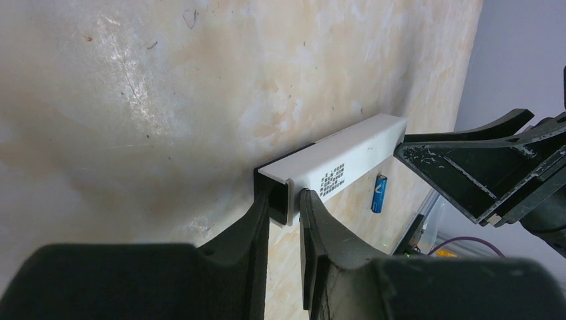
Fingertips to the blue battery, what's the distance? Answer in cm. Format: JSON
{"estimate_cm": 18.1}

